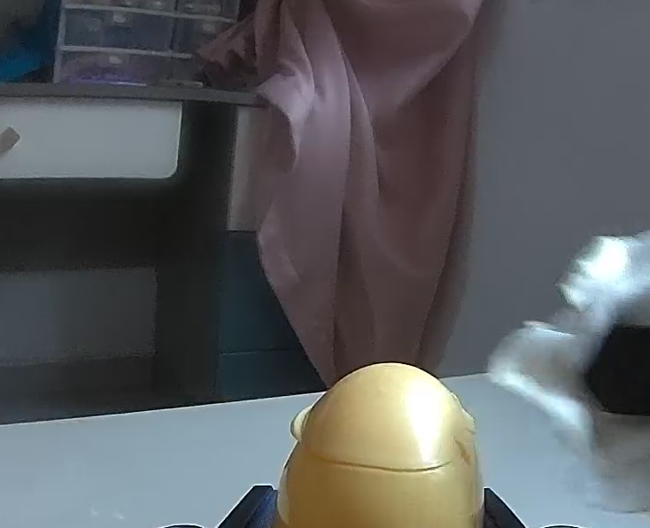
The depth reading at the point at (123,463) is 0.338 metres.
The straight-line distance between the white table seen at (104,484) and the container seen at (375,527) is 0.250 metres.
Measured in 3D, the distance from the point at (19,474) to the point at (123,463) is 0.058 metres.
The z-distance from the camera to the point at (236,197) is 1.153 metres.
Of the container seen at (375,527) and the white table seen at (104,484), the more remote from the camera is the white table.
